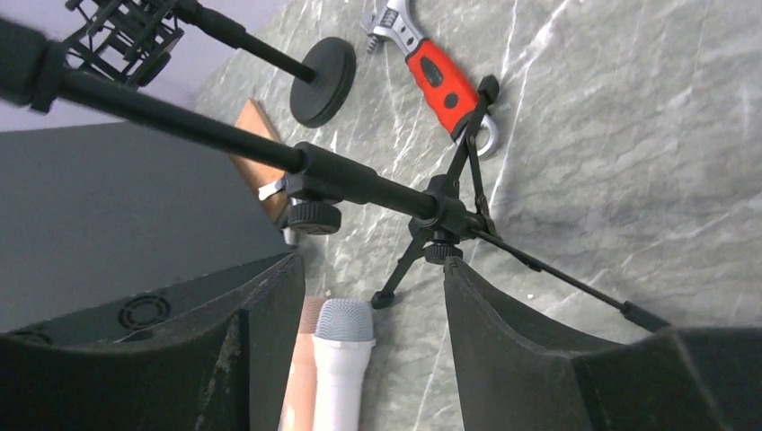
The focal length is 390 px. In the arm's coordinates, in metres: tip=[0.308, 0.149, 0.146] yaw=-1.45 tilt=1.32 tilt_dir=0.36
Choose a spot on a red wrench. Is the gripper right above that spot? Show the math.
Red wrench: at (436, 72)
Going straight down, the gripper lands at: (531, 298)
Offset right in the picture: about -0.045 m
Offset up in the picture: about 0.186 m
Picture right, in the arm's axes = (cos(yaw), sin(yaw)) = (cos(-1.45), sin(-1.45)) = (0.121, -0.993)
Picture up, in the arm's axes = (-sin(yaw), cos(yaw)) = (0.993, 0.121)
Move = offset right * picture right + offset up * picture up = -0.045 * (0.121, -0.993) + 0.186 * (0.993, 0.121) = (0.179, 0.067) m
New position = tip + move = (0.308, 0.149) + (0.179, 0.067) = (0.487, 0.216) m
Distance to move = sqrt(0.179^2 + 0.067^2) = 0.191 m
Lined up (within 0.02 m)? 0.191 >= 0.02, so no
